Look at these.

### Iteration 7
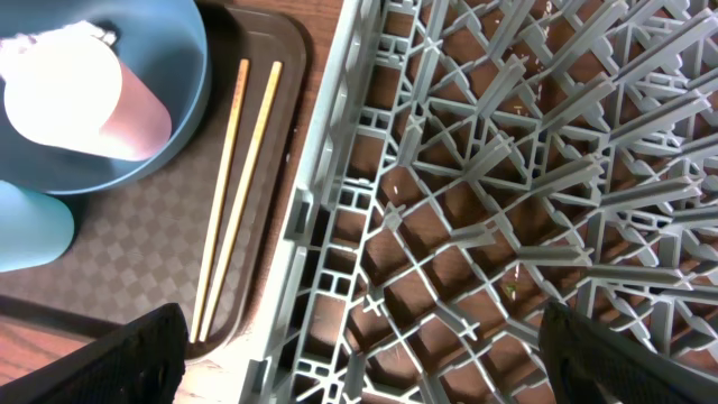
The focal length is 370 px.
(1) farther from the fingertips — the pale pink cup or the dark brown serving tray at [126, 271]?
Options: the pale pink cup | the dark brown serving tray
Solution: the dark brown serving tray

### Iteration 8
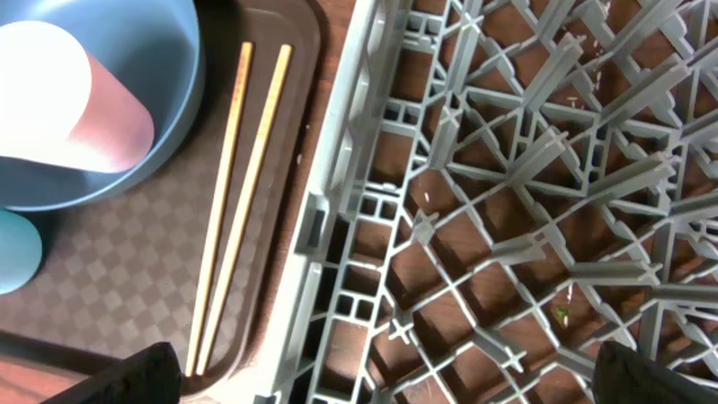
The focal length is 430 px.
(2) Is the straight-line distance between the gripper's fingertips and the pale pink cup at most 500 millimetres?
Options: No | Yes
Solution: Yes
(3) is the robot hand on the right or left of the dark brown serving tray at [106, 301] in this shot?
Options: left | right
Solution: right
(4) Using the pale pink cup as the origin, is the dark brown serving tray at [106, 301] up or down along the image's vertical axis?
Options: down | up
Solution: down
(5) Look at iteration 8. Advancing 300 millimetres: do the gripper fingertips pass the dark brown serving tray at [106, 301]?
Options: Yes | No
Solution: Yes
